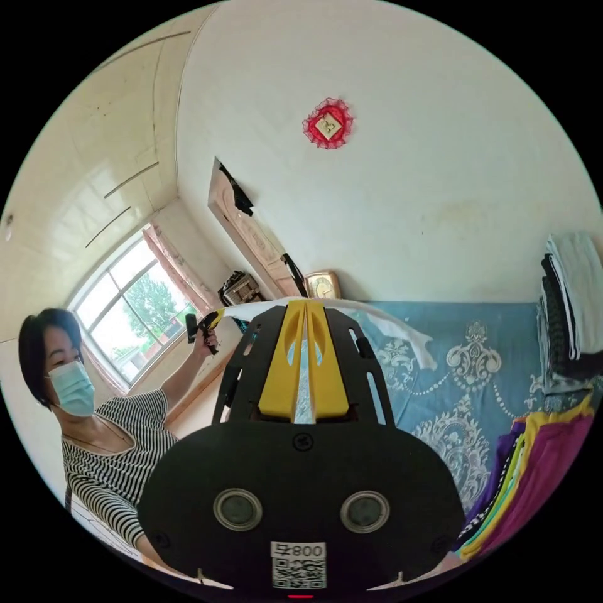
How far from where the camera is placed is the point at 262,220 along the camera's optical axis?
4.841ft

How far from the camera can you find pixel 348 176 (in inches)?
26.60

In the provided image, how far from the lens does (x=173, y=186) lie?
2314 mm

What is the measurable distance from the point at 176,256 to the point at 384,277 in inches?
135.62

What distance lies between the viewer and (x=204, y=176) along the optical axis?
1.504m

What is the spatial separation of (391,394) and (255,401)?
0.718m

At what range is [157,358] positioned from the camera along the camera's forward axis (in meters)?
2.656

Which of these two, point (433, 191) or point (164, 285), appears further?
point (164, 285)

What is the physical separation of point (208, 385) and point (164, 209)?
375.3cm

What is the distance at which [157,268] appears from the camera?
2.757m

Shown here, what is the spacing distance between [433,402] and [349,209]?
3.073 feet

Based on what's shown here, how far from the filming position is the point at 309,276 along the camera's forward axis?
1.451 m

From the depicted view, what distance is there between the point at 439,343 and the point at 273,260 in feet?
6.046

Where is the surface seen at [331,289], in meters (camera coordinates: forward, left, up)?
(1.288, -0.206, 0.132)

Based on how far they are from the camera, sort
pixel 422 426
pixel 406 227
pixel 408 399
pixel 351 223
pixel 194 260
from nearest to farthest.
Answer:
pixel 422 426
pixel 408 399
pixel 406 227
pixel 351 223
pixel 194 260

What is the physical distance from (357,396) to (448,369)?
730 mm

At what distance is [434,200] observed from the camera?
487mm

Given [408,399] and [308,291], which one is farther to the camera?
[308,291]

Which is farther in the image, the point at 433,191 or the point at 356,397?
the point at 433,191

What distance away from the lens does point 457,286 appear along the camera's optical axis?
647 mm

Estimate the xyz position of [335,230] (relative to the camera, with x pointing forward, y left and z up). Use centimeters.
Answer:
(98.6, -18.6, 45.9)

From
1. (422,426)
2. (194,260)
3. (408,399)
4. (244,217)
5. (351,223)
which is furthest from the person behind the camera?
(194,260)

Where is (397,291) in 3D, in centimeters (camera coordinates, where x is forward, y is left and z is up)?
(96.7, -55.9, 9.6)
